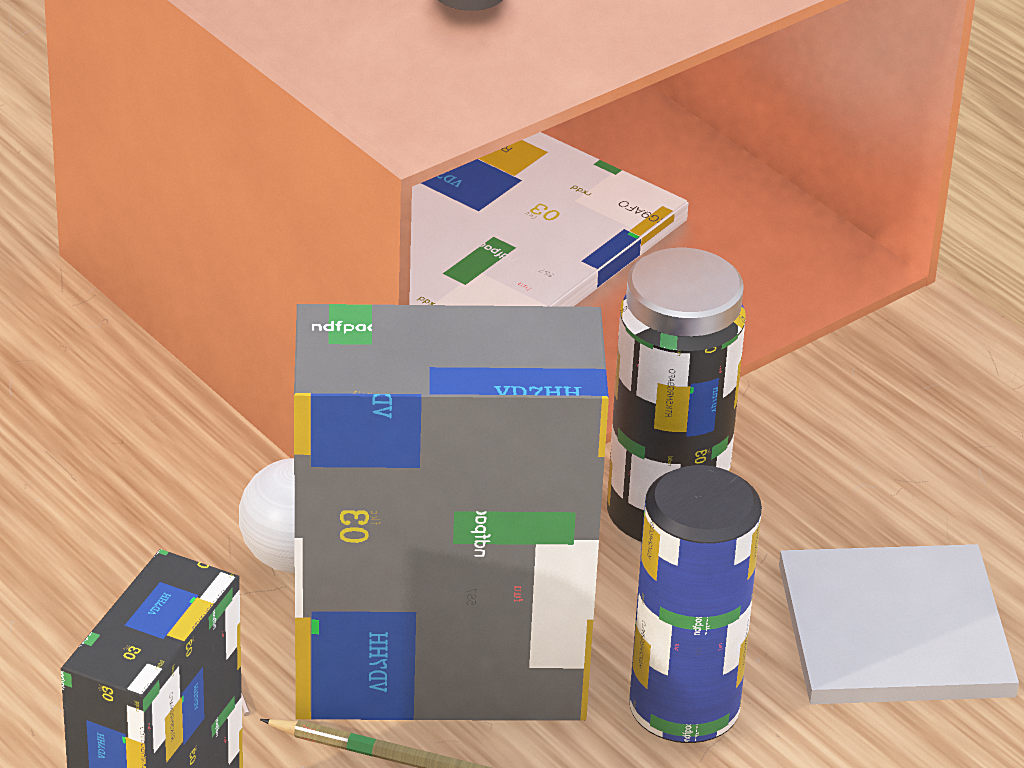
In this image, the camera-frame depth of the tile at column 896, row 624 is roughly 1.65 m.
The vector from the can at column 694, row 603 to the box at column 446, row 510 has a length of 0.12 m.
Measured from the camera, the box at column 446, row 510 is 1.52 m away.
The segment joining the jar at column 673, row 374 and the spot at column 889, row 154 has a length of 0.30 m.
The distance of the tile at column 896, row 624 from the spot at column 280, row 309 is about 0.35 m.
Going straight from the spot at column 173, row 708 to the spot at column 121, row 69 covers 0.46 m.
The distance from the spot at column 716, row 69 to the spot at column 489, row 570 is 0.52 m.
